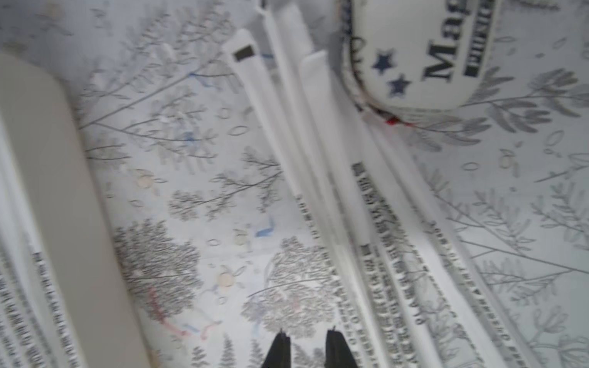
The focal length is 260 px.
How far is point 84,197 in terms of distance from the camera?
0.152 m

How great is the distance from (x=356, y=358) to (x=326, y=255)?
0.062 m

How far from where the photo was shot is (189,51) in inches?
5.63

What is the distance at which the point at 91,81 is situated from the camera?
154mm

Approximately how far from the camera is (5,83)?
0.124 metres

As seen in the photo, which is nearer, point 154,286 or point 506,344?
point 506,344

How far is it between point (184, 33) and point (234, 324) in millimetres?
156

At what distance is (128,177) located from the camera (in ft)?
0.517

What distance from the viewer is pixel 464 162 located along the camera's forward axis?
0.127 meters

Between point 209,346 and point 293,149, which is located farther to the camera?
point 209,346

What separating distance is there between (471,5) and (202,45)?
122 millimetres

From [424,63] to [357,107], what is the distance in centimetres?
3.7

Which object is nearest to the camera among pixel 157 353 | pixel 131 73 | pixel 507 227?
pixel 507 227

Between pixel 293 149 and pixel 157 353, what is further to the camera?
pixel 157 353

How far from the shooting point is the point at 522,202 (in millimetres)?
125

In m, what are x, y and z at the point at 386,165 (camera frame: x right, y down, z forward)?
(0.047, -0.009, 0.132)

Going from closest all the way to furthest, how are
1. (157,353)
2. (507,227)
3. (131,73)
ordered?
(507,227)
(131,73)
(157,353)

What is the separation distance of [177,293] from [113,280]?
37 millimetres

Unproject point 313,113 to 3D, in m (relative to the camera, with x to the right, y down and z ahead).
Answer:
(0.010, -0.033, 0.135)

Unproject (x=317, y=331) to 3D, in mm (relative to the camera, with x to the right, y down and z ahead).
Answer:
(14, 82, 150)

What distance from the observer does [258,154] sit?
0.469 ft

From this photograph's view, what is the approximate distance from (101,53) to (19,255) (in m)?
0.126

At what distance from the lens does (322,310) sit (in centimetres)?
14.7
